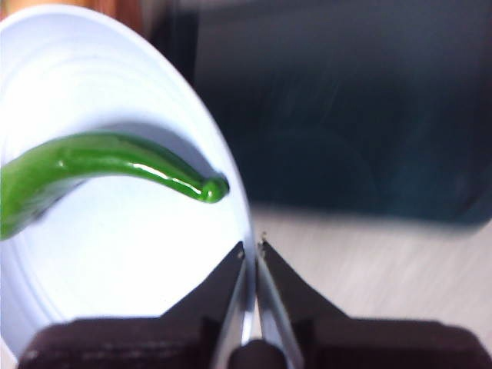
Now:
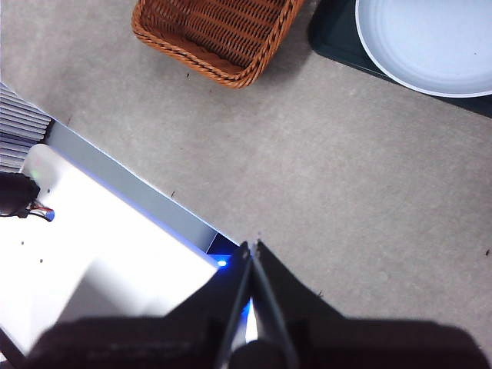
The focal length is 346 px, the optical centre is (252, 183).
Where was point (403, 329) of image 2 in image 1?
on the gripper
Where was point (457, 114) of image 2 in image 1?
[345, 234]
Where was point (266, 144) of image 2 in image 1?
hidden
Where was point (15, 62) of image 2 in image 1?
out of view
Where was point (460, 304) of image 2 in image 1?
out of view
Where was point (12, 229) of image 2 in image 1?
out of view
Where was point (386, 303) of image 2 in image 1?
out of view
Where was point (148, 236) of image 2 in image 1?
out of view
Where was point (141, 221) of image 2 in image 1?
out of view
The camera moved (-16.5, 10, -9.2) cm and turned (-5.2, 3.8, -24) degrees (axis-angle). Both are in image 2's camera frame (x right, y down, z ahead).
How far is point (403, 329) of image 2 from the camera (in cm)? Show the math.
In image 1: it moves with the camera, so can't triangulate
Depth ~ 5.6 cm
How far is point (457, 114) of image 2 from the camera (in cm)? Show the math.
In image 1: (345, 234)
Lens distortion: small
With the camera's turn undone = (345, 234) rotated by (5.2, -3.8, 24) degrees = (299, 230)
Shift in x = 299 - 457 = -158 px
Pixels from centre = 299 - 252 = 47 px
Depth = (focal length * move right - pixels from centre * move ahead) / shift = (346 * (-16.5) - 47 * (-9.2)) / (-158) = (-5709 - (-432.4)) / (-158) = -5276.6 / (-158) = 33.4 cm
